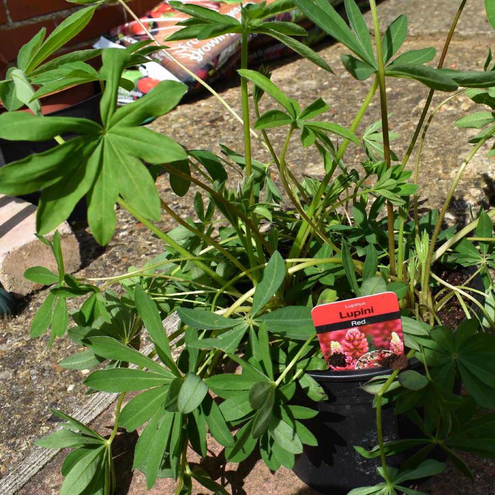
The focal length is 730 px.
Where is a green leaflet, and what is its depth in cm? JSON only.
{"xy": [124, 379], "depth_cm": 53.9}
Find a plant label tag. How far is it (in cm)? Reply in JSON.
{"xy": [360, 332], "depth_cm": 53.0}
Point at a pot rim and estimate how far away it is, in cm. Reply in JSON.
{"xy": [387, 370], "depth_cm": 52.8}
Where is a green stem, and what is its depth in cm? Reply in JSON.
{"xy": [328, 176], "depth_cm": 54.7}
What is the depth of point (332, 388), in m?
0.549
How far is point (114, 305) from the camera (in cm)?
61.1
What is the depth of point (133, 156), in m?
0.452
